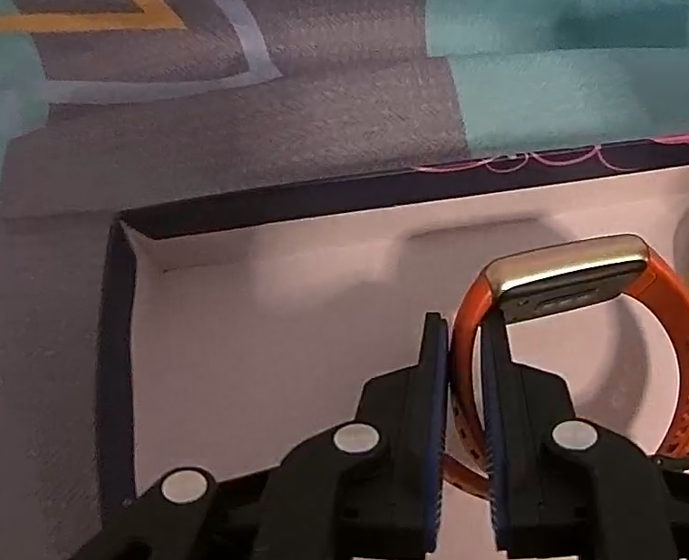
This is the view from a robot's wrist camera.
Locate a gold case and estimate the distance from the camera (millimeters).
column 569, row 277, 123 mm
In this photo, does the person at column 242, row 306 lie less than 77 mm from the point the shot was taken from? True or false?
Not in this picture
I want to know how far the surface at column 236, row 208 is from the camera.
Roughly 138 mm
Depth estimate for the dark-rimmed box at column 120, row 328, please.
Roughly 129 mm
